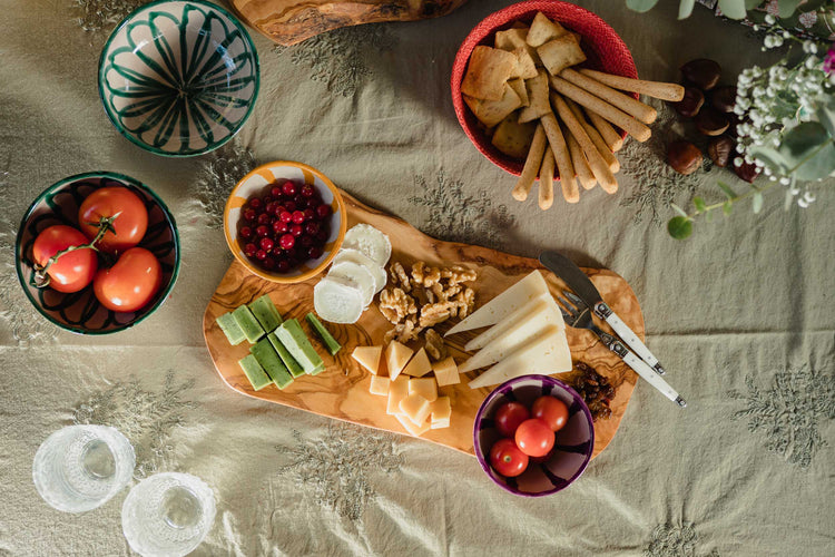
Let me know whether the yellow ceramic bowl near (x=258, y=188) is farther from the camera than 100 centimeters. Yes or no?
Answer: No
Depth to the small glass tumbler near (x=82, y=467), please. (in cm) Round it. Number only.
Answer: 75
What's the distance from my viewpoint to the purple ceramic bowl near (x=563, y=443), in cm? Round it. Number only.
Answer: 73
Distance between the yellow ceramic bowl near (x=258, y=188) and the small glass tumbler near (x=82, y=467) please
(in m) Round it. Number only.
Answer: 0.31
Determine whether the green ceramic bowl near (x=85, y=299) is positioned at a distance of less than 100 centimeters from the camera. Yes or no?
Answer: Yes
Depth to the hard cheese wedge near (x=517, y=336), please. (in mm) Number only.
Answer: 730
